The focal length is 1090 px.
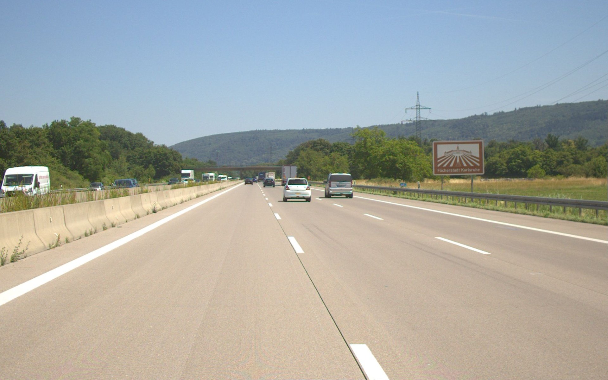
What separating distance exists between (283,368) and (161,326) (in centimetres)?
272

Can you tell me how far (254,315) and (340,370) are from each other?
3496 millimetres

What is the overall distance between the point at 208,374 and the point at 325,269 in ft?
31.2

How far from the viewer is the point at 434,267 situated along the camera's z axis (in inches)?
732

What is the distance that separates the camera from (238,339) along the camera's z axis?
10.3 m

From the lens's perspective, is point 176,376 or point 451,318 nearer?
point 176,376

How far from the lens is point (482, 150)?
77.0 metres

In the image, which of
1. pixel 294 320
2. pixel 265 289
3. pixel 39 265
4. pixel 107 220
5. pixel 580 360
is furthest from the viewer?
pixel 107 220

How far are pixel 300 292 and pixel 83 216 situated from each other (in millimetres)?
13332

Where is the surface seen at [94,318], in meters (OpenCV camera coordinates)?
(-2.23, 1.42, 11.68)

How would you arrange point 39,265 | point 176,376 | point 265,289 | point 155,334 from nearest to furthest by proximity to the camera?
point 176,376 < point 155,334 < point 265,289 < point 39,265

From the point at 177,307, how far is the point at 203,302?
53 centimetres

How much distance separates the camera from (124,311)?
488 inches

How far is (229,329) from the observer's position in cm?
1095

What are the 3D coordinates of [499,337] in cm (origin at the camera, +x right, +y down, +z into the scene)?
(191, 146, 1050)

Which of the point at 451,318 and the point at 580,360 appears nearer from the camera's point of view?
the point at 580,360

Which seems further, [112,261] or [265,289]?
[112,261]

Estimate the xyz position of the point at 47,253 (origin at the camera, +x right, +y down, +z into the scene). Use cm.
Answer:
(-496, 131, 2118)

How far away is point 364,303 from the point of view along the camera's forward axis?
1328 centimetres

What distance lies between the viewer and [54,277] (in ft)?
53.5

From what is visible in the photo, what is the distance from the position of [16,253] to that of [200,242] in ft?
23.1

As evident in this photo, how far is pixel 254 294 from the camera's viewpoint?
14.3m

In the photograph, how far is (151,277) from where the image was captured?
16.5m
